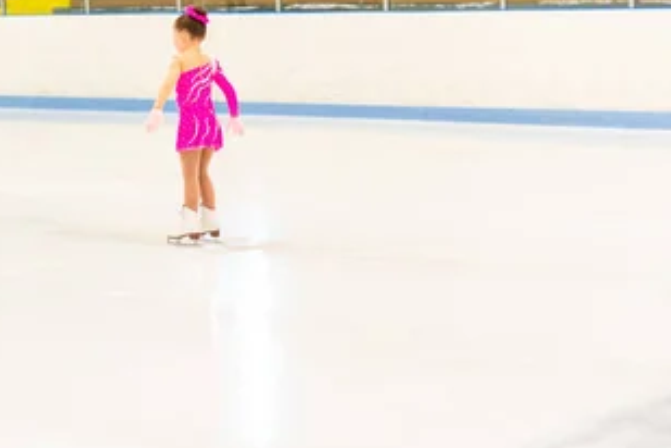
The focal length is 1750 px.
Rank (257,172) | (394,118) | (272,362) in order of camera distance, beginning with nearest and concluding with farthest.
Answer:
(272,362) < (257,172) < (394,118)

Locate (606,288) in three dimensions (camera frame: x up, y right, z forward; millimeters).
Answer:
(-197, 832, 5416)

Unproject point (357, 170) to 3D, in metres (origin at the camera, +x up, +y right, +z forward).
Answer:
(0.27, 0.11, 9.00)

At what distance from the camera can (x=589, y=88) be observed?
441 inches

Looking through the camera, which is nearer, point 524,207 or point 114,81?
point 524,207

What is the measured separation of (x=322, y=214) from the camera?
24.0ft

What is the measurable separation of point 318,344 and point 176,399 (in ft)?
2.30

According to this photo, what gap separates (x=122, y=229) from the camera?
23.0 feet

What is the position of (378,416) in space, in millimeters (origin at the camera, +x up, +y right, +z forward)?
(-420, 94, 3823)

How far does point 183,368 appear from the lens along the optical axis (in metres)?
4.33

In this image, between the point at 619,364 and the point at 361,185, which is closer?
the point at 619,364

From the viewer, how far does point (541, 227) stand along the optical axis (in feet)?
22.3

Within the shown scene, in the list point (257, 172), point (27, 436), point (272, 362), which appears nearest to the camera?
point (27, 436)

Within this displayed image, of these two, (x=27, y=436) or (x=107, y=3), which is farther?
(x=107, y=3)

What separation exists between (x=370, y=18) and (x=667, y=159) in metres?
3.56

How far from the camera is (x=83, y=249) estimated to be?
6450 millimetres

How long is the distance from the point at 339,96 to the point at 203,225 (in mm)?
6009

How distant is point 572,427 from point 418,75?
846cm

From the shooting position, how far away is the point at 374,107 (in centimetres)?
1228

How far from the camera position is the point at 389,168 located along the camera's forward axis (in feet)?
29.7

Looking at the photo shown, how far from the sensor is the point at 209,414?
386cm

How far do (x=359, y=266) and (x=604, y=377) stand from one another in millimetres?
1855

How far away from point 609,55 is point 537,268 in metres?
5.50
